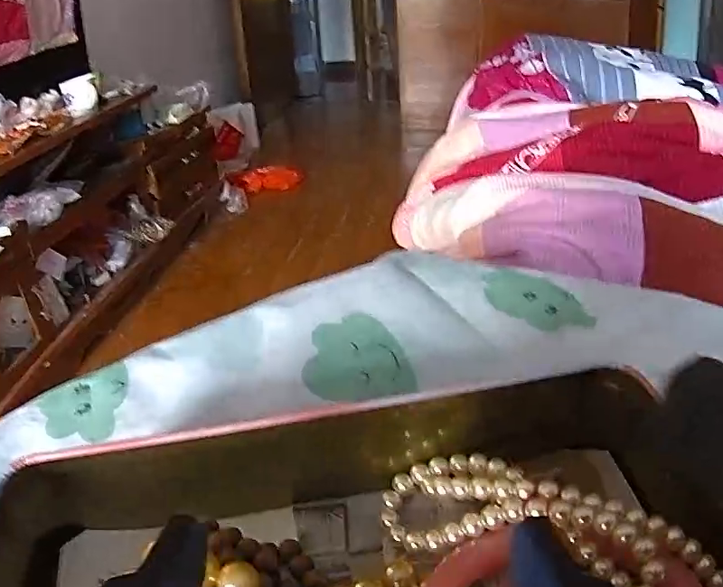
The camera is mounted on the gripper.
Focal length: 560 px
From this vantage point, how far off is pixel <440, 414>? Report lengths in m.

0.16

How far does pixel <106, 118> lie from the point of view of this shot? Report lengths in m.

1.28

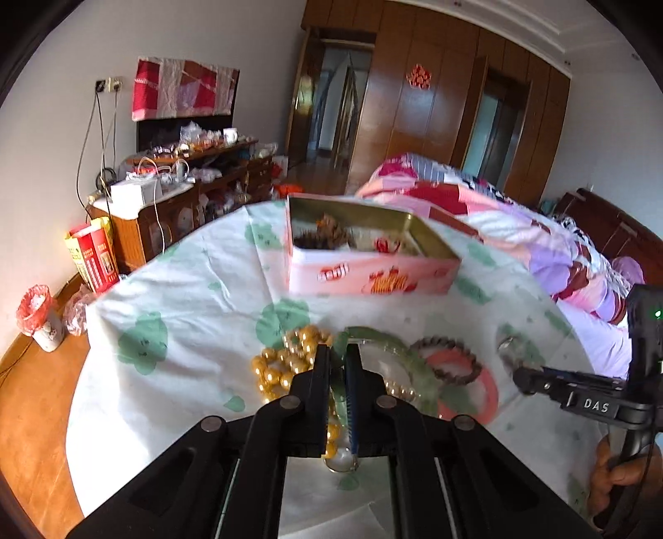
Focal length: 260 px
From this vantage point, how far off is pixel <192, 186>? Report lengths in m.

1.02

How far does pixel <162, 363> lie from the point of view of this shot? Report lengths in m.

0.14

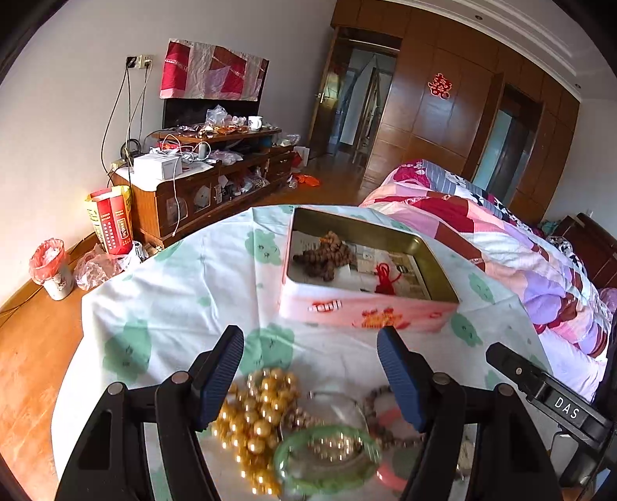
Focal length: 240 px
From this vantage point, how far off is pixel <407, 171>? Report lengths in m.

1.40

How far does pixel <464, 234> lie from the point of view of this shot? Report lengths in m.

0.71

